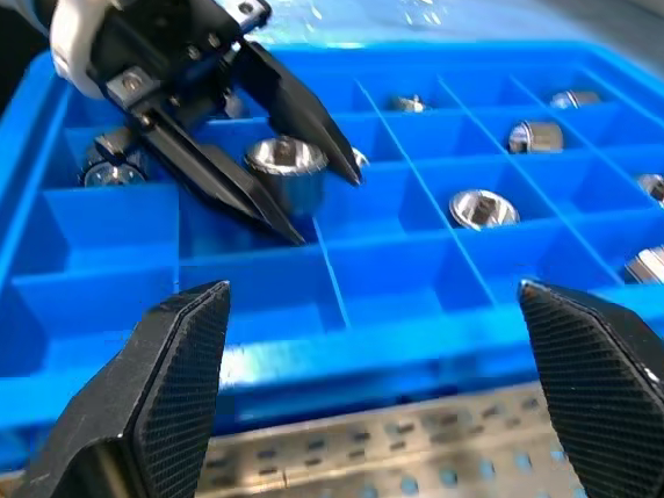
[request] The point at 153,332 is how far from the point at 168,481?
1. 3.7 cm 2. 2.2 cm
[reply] 2.
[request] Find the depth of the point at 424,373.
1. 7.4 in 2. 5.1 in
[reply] 2.
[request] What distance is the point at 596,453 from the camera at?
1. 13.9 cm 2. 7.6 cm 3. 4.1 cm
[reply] 2.
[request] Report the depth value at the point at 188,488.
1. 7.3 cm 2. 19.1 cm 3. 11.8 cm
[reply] 1.
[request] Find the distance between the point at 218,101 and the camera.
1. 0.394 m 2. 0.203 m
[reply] 2.
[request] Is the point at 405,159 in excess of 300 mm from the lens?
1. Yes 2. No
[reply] 2.
